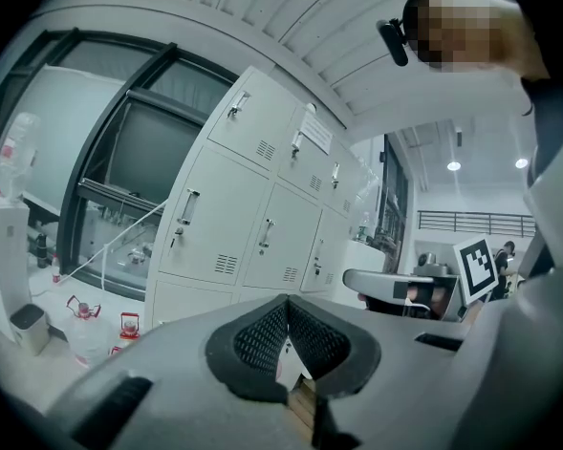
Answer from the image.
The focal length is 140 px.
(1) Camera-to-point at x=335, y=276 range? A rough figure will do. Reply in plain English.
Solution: The depth is 82 centimeters.
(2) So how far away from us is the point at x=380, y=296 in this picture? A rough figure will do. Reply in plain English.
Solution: Somewhere near 13 centimeters.
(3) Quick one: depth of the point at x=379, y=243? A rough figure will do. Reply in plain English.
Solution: Approximately 219 centimeters.
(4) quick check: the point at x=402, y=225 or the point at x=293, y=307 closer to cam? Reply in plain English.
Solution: the point at x=293, y=307
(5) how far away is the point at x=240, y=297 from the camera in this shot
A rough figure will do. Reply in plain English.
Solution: 51 centimeters from the camera.
